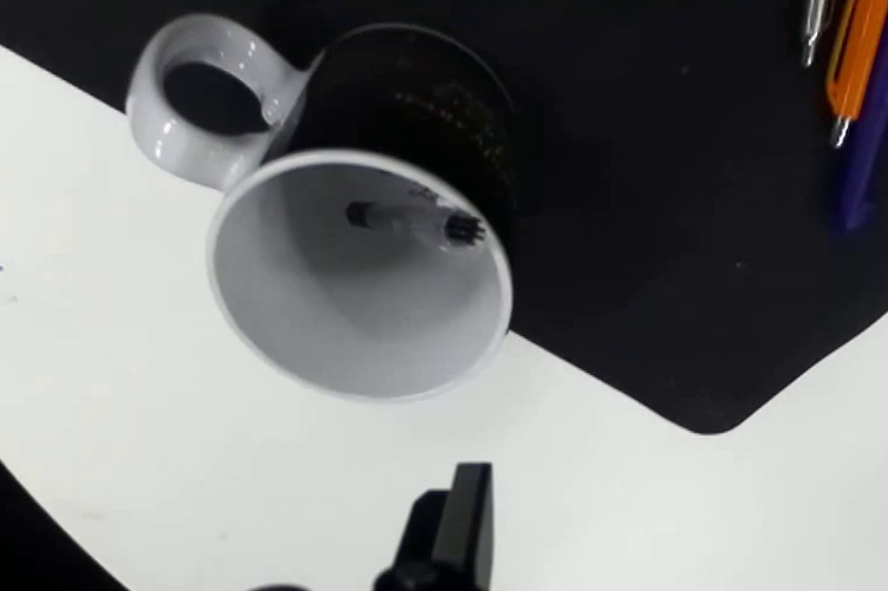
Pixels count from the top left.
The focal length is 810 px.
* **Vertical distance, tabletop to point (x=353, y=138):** 9 centimeters
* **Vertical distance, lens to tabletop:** 29 centimeters
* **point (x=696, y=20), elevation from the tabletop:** 0 centimeters
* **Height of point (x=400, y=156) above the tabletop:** 9 centimeters
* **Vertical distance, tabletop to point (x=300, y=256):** 5 centimeters
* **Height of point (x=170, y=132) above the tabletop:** 8 centimeters
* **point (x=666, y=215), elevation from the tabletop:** 0 centimeters
